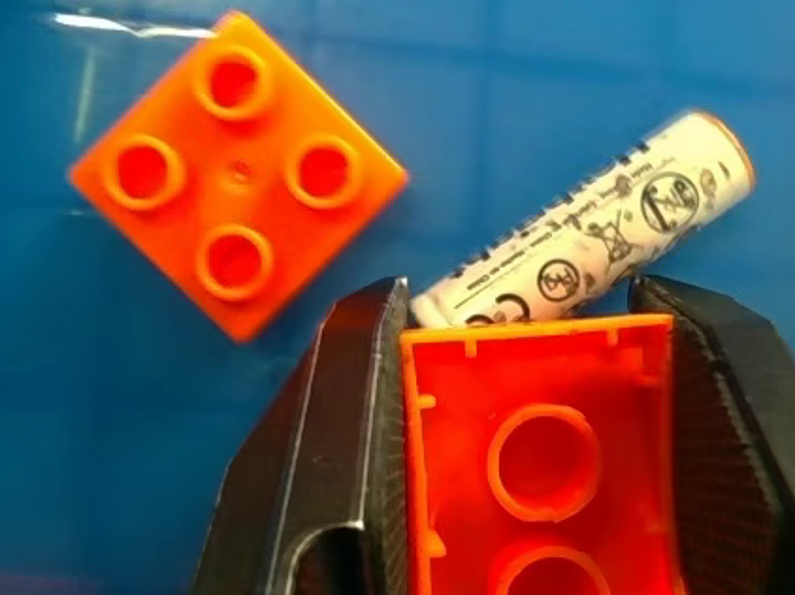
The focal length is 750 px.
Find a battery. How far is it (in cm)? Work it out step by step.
Pixel: (584, 247)
Edges: (558, 202), (613, 283)
Apparent span = √((613 − 558)² + (283 − 202)²) = 98 px
True span ≈ 1.4 cm
Distance from the camera = focal length × true span ÷ apparent span = 750 × 1.4 ÷ 98 = 10.7 cm
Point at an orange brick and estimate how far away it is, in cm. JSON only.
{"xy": [537, 530], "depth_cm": 8.3}
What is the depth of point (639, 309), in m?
0.098
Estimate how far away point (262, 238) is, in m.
0.098
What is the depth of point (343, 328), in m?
0.085
